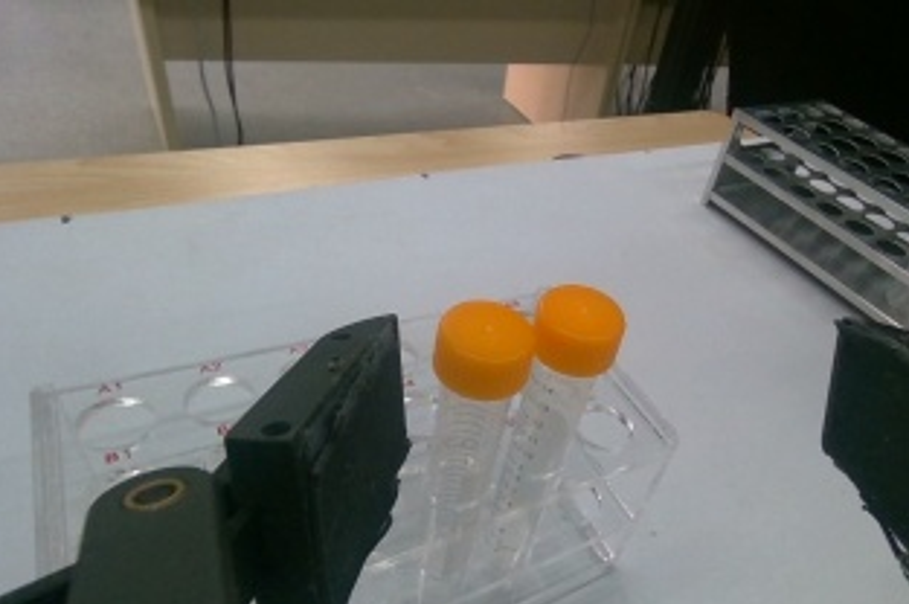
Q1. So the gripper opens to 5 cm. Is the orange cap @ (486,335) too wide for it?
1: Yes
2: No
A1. 2: No

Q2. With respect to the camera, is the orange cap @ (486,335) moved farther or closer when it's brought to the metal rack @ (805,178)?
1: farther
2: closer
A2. 1: farther

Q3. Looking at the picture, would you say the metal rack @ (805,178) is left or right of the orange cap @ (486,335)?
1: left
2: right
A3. 2: right

